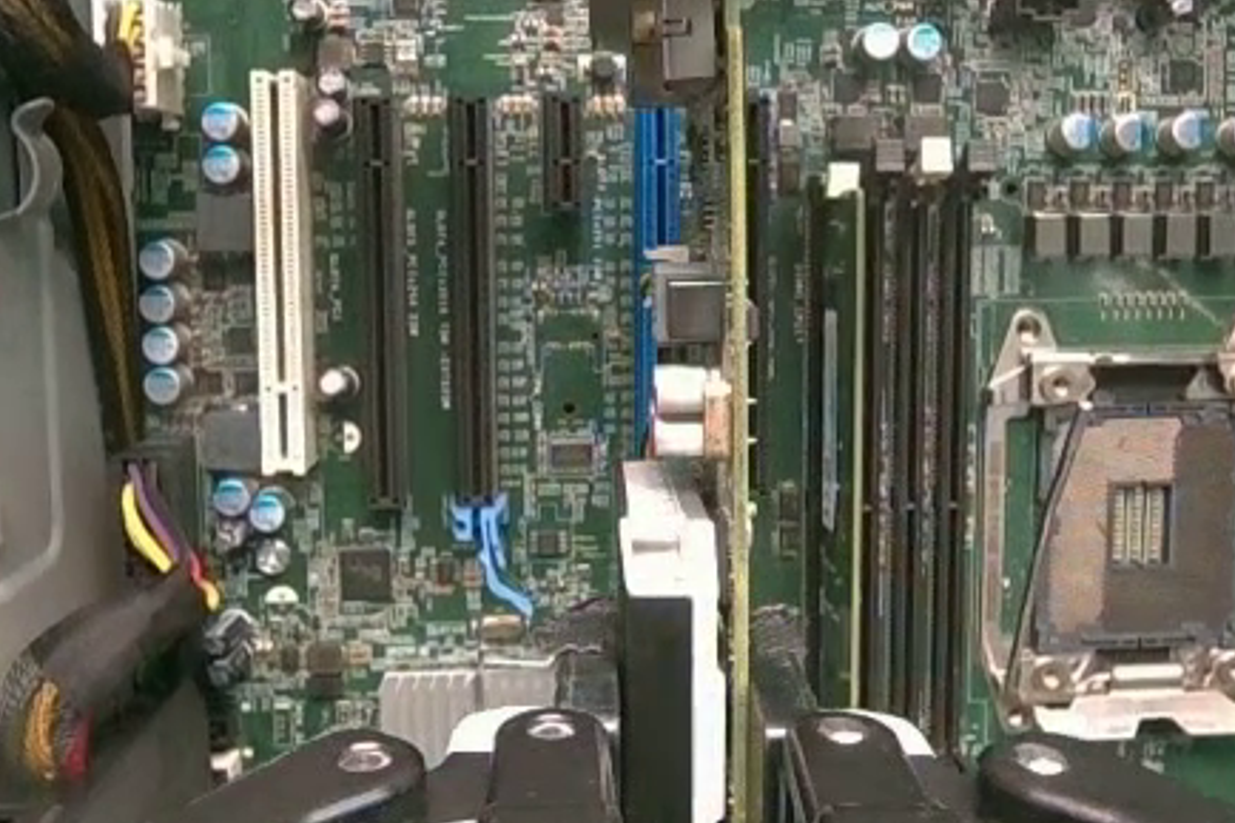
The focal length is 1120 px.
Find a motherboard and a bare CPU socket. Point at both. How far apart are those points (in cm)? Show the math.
Motherboard: at (445, 354), depth ≈ 25.3 cm
Bare CPU socket: at (1139, 525), depth ≈ 26.5 cm
Offset in the image plane ≈ 16.8 cm
Depth offset = 26.5 - 25.3 = 1.2 cm
Total distance = √(offset in the image plane² + depth offset²) = √(16.8² + 1.2²) = 16.8 cm
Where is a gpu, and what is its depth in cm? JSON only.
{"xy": [675, 585], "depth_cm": 12.5}
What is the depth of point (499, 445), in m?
0.255
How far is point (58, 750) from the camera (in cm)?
18.4
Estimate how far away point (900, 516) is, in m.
0.257
